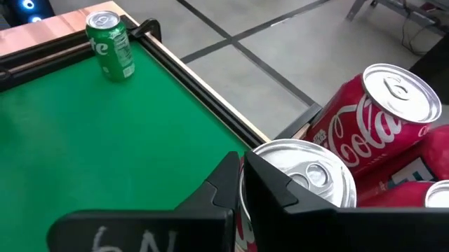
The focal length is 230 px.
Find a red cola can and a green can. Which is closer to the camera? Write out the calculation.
Red cola can: at (419, 164), depth ≈ 15.5 cm
Green can: at (105, 26), depth ≈ 38.0 cm
Compare the depths: 15.5 < 38.0
Answer: red cola can
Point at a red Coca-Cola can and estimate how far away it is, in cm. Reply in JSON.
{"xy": [381, 110], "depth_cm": 14.9}
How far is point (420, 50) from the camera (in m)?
2.114
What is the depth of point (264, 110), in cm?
156.0
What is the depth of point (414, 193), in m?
0.120
